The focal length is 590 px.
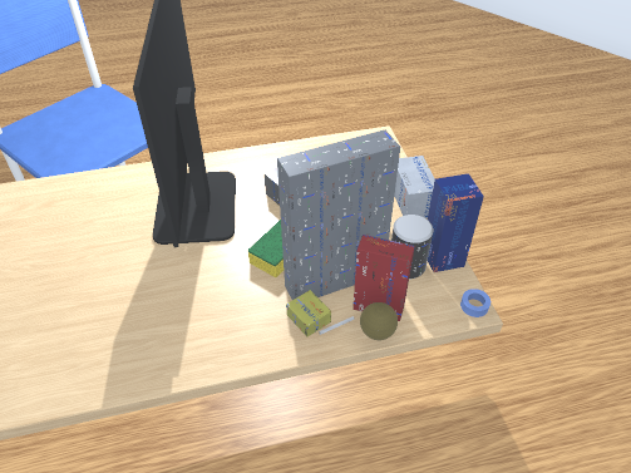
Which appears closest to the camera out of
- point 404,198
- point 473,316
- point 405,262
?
point 405,262

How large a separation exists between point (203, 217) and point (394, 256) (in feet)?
1.556

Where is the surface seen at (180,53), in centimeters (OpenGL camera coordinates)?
(-26.8, 36.3, -116.8)

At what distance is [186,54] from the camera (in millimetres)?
1253

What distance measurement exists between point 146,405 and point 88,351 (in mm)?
151

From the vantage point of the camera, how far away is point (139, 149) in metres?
1.871

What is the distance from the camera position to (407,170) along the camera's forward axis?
4.129ft

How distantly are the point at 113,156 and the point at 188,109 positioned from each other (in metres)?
0.839

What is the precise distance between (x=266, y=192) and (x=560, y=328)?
3.836ft

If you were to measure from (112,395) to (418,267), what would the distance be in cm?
59.1

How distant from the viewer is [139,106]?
812 mm

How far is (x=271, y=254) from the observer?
1137mm

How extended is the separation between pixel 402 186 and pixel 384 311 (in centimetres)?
34.2

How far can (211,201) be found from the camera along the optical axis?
1.288 metres

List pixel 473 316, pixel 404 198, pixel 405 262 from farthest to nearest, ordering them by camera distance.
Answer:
pixel 404 198 → pixel 473 316 → pixel 405 262

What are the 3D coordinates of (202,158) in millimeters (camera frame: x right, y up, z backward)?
(-232, 160, -1207)

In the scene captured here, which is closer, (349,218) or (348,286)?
(349,218)

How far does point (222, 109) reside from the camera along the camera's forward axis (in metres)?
2.820

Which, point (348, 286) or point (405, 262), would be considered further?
point (348, 286)

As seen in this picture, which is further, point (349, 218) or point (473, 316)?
point (473, 316)

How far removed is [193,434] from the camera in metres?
1.665

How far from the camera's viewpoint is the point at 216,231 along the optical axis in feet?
4.011

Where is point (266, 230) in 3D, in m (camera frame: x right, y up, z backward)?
(-0.103, 0.013, -1.239)
